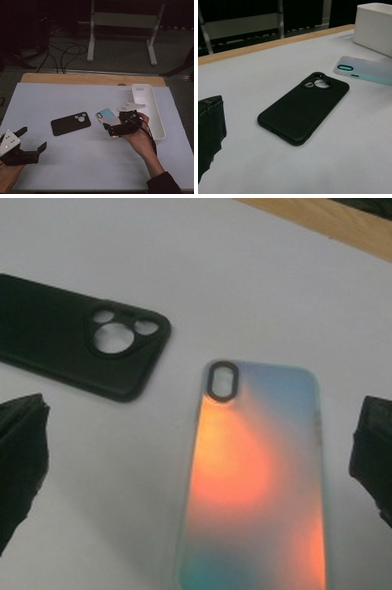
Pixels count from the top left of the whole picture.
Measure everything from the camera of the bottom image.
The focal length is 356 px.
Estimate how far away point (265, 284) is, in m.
0.292
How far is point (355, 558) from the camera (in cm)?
17.9
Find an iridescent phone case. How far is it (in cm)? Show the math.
Pixel: (257, 468)
Edges: (190, 475), (322, 475)
Size in pixels = 322 − 190 = 132 px
Real size ≈ 7.5 cm
Distance = focal length × real size / size in pixels = 356 × 7.5 / 132 = 20.2 cm
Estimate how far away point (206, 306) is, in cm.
27.9
